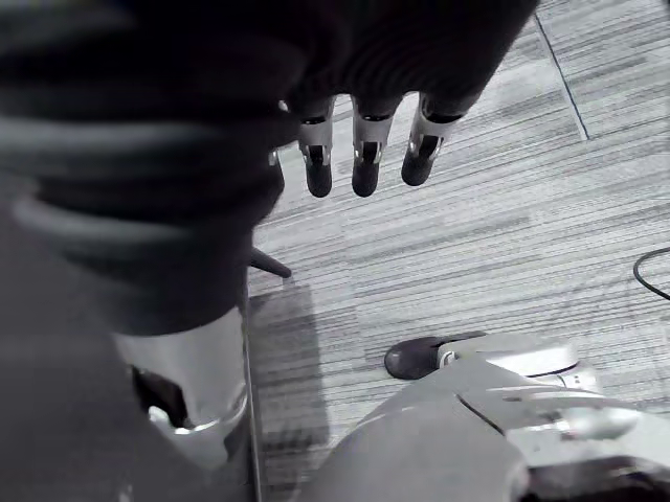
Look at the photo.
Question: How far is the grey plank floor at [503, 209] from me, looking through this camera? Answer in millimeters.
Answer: About 618 mm.

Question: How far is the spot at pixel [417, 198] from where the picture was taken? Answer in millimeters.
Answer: About 681 mm.

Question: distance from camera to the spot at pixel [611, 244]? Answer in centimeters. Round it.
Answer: About 55 cm.

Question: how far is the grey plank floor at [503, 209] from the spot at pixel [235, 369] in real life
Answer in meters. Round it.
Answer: About 0.67 m.

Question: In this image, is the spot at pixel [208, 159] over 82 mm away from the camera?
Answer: No.

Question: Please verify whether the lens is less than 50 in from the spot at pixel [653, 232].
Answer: Yes.

